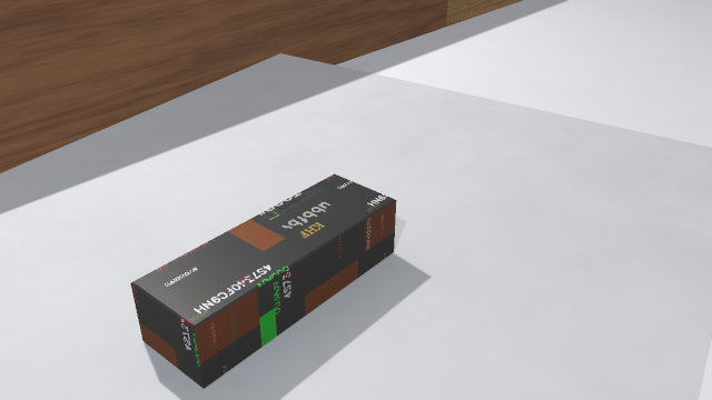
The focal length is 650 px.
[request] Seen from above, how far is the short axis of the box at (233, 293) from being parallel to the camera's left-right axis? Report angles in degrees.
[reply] about 40 deg
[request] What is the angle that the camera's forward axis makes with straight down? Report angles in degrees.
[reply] about 59 deg
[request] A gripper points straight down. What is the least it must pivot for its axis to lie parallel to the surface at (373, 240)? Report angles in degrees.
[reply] about 0 deg
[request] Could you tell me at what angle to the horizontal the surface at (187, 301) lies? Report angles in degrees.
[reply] about 0 deg
